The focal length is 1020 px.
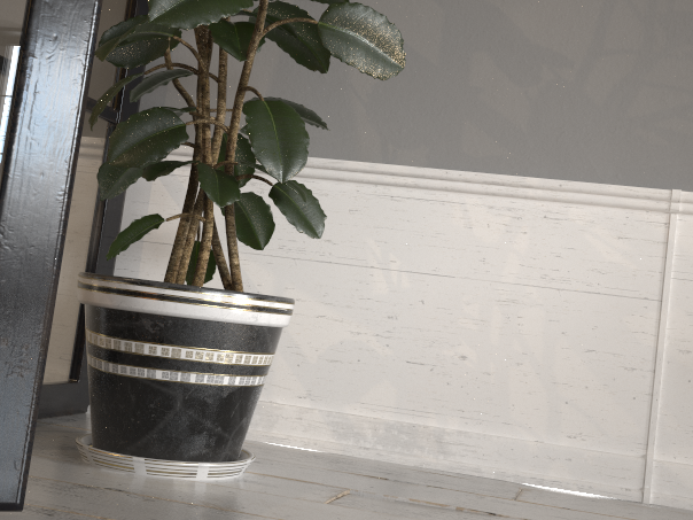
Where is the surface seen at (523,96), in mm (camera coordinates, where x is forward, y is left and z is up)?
(2056, -364, 334)

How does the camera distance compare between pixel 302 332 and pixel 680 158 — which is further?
pixel 302 332

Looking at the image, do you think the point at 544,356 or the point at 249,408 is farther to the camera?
the point at 544,356

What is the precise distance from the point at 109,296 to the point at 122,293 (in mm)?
26

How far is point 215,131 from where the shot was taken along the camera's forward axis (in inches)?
69.9

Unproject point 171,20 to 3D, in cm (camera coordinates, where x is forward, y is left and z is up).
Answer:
(136, 23, 32)

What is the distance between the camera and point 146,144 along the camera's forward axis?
1607 millimetres

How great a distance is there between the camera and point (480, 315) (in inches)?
80.4

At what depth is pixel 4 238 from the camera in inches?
46.9

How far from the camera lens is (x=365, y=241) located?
6.94 ft

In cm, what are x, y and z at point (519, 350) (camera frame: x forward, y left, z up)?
(202, -34, -18)

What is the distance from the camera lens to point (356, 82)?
215 centimetres

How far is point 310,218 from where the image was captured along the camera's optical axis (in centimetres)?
172

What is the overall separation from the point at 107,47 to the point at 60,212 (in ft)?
1.22

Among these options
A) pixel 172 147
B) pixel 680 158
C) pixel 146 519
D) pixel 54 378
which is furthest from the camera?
pixel 54 378

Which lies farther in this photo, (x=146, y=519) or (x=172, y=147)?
(x=172, y=147)

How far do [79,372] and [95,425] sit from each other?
557 mm

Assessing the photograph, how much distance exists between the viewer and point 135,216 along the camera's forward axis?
2.26 metres

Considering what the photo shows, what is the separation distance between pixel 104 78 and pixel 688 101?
47.2 inches

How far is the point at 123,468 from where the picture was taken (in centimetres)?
158

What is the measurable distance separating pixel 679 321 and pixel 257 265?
871 mm

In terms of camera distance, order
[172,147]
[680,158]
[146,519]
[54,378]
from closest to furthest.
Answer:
[146,519] → [172,147] → [680,158] → [54,378]

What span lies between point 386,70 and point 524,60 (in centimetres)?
52
